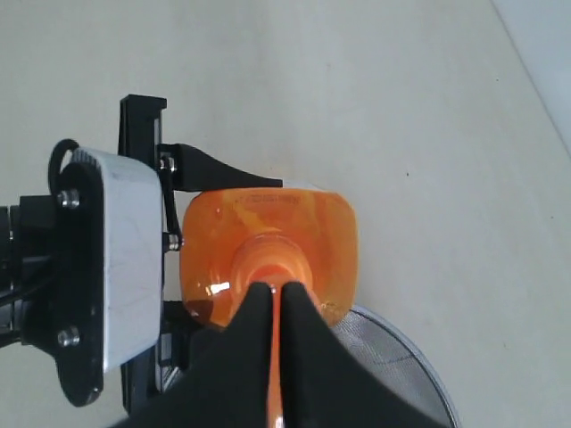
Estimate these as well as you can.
[request] how far away is the point at 504,88 from the camera in this shot
(Unit: mm) Format: JSON
[reply] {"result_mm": 509}
[request] So how far away from us is the point at 304,119 in this picture, in mm? Format: JSON
[reply] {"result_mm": 474}
[request] Give the depth of the point at 542,385 relative to the camera. (Unit: mm) Format: JSON
[reply] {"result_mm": 390}
[request] does the point at 489,137 sit closer to the lens than the point at 173,277 does
Format: JSON
[reply] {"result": false}
[request] If I'm looking through this camera, how far away is the point at 367,277, in mm? Format: JSON
[reply] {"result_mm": 413}
